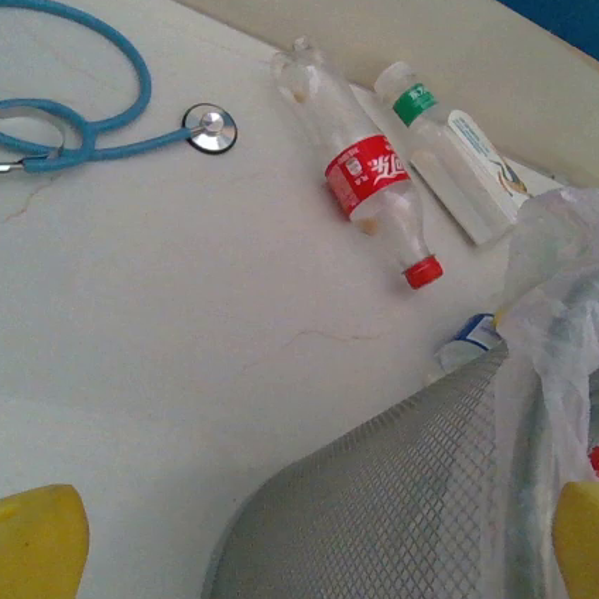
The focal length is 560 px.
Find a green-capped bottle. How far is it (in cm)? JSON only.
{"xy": [451, 144], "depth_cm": 52.3}
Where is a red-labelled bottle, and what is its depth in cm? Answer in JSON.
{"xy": [366, 180], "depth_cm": 45.9}
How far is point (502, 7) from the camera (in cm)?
52.5
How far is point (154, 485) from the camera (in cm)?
33.9
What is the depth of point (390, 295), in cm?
48.7
